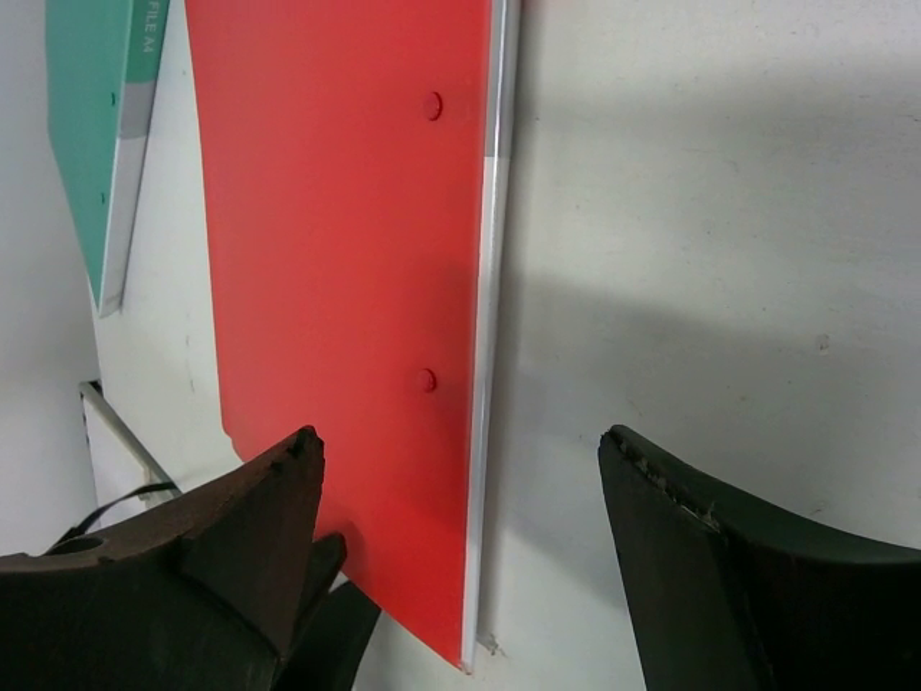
Q1. Please say distance from gripper finger tip until the cover at (x=346, y=216). Use cm.
A1. 11.2 centimetres.

Q2. Which side of the fingers is the green folder at (x=102, y=128) on, and how far over in cm?
A2. 24.9 centimetres left.

Q3. How much reach is still needed along the approach axis to get level with the green folder at (x=102, y=128) in cm?
A3. 29.5 centimetres.

